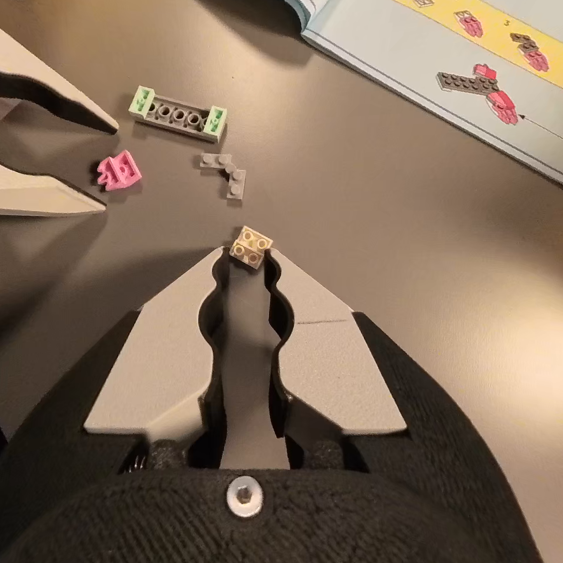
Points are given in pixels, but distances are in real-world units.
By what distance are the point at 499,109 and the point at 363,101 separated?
2.92 inches

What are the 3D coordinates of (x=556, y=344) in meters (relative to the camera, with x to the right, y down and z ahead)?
(0.128, 0.030, 0.165)

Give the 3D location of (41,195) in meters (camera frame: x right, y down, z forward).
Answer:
(-0.102, -0.036, 0.121)

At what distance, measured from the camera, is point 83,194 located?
134 mm

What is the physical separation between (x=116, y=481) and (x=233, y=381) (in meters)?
0.095

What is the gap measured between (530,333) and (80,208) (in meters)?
0.221

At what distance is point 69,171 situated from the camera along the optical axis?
15.1 centimetres

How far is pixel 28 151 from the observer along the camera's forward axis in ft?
0.493

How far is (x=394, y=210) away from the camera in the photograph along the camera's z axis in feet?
0.552

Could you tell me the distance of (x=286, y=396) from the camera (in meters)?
0.071

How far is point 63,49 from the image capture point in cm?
16.3

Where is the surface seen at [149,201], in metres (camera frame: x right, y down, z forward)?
(-0.069, -0.041, 0.154)

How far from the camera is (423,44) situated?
188 mm

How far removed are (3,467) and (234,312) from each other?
0.102 m

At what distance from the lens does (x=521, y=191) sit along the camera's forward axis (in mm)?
178

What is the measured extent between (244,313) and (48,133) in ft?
0.466

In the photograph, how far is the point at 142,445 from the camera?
0.197 ft
